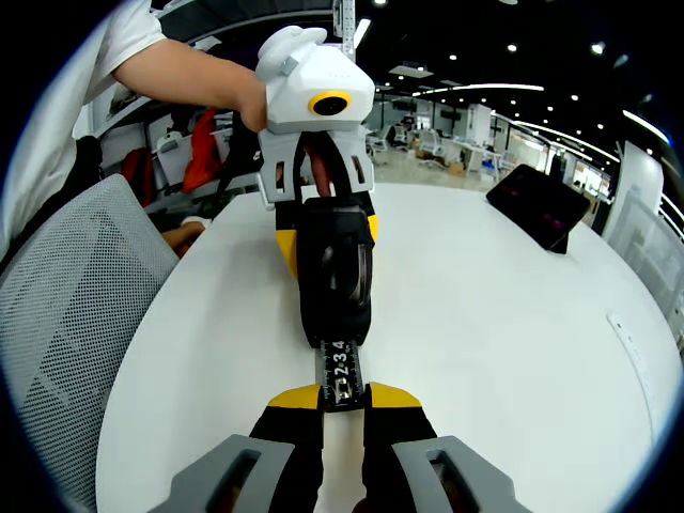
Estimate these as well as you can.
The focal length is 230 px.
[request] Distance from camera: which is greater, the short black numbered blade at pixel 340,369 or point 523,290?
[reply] point 523,290
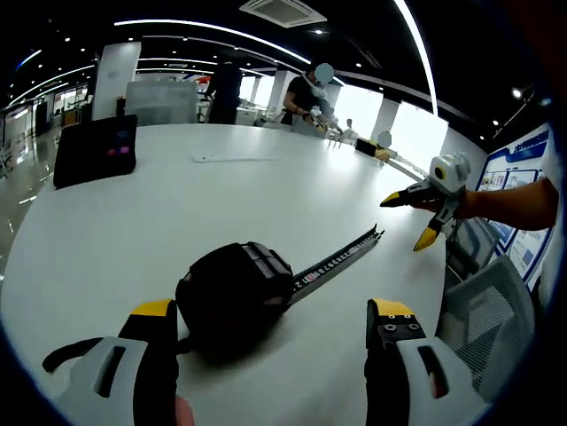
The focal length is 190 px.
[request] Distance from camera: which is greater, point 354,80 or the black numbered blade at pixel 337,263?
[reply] point 354,80
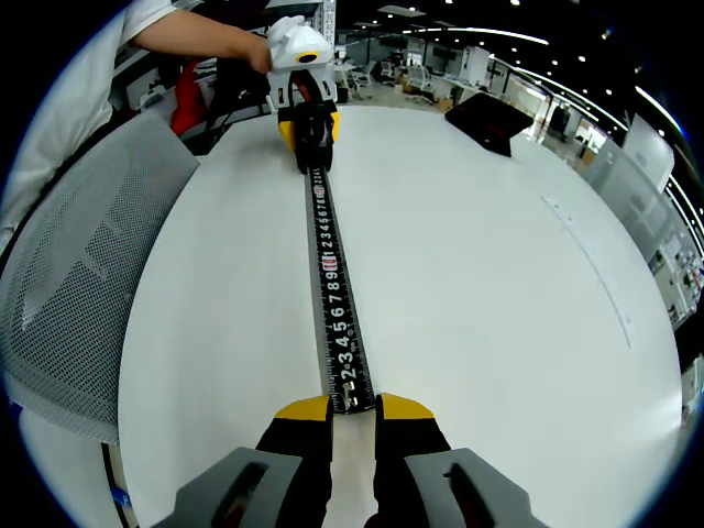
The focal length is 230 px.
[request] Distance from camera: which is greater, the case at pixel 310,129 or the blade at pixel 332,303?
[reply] the case
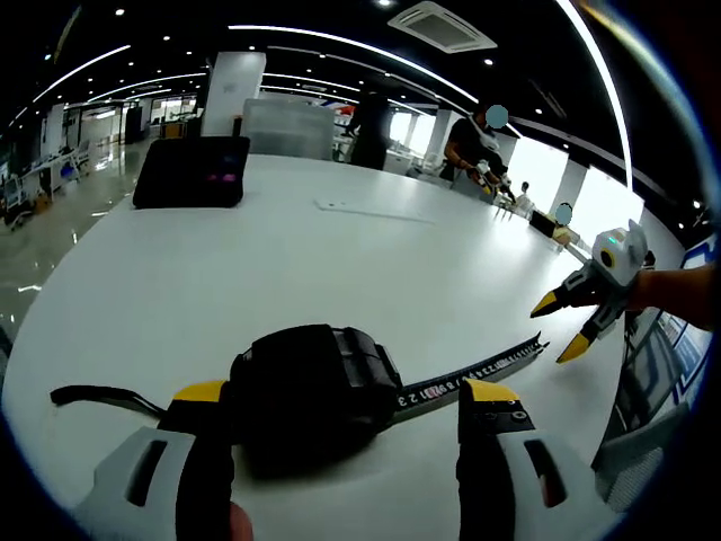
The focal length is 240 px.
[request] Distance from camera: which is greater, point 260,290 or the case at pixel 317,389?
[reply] point 260,290
